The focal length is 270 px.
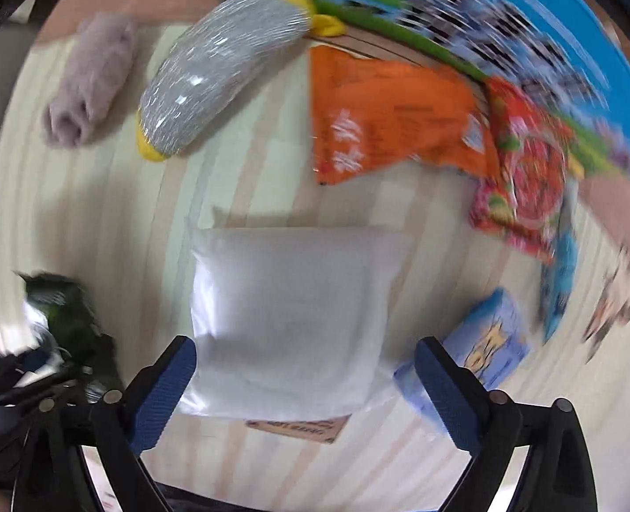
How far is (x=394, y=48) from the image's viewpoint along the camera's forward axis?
108mm

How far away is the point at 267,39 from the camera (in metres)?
0.087

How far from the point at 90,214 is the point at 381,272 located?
0.166 meters

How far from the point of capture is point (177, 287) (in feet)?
0.419

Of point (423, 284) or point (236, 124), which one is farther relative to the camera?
point (423, 284)

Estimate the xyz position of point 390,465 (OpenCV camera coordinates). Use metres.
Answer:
(0.065, 0.172, 0.170)

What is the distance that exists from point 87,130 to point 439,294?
0.712ft

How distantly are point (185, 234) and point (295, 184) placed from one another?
5.9 cm

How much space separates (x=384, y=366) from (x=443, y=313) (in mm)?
45

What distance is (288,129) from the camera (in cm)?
11.6

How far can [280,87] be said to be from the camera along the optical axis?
0.111 meters

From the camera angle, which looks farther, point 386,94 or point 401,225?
point 401,225

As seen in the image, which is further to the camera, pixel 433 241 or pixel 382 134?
pixel 433 241

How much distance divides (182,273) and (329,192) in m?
0.083

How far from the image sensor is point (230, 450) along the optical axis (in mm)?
156

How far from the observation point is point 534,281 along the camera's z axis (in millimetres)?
140

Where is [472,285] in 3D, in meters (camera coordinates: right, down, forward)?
(0.091, 0.016, 0.137)

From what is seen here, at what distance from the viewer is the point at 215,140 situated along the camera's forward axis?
0.375 ft

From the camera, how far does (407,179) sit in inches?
4.84

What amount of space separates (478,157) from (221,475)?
0.289 m

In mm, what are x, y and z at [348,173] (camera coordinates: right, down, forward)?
(15, -35, 112)
